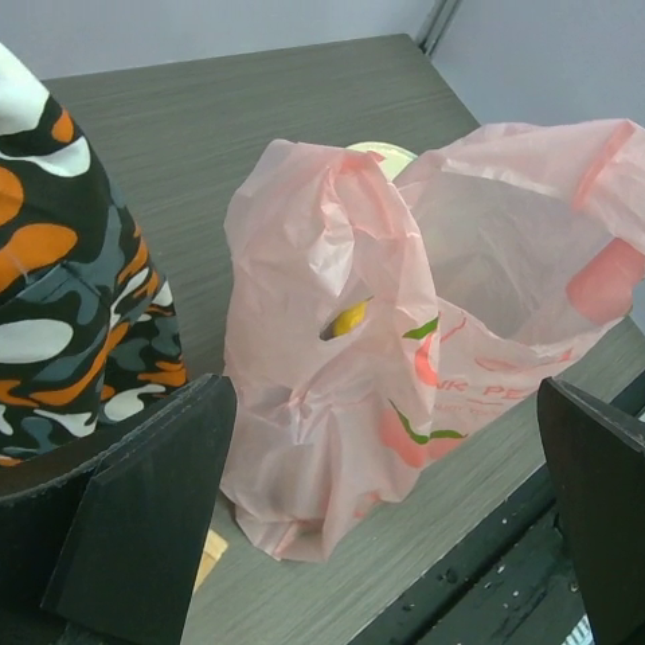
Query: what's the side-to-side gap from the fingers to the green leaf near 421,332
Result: right: 1.7 centimetres
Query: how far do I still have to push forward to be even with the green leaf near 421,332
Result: 10.5 centimetres
